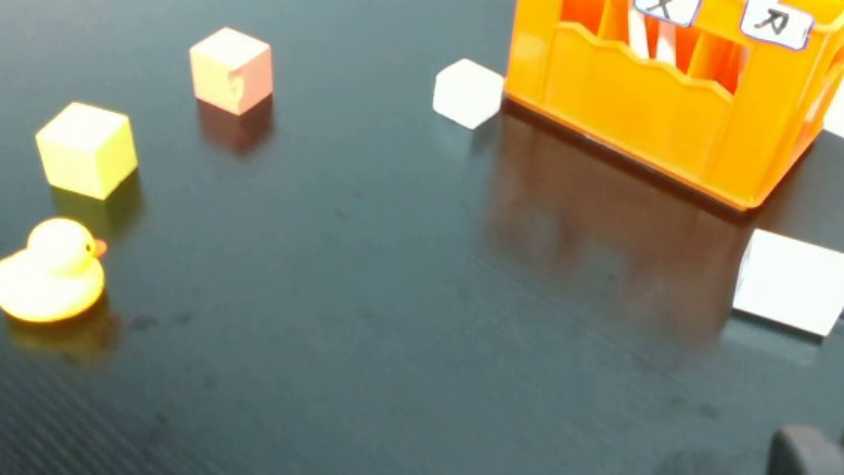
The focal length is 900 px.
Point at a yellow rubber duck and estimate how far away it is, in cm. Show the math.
Position in the image: (51, 274)
Edges: (52, 218), (52, 323)
Span in the image = 323 - 218 = 105 px
Physical span ≈ 5.1 cm
Distance from the camera = focal length × physical span / span in the image = 900 × 5.1 / 105 = 43.7 cm
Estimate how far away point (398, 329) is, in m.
0.467
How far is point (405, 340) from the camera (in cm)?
46.2
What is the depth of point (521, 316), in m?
0.485
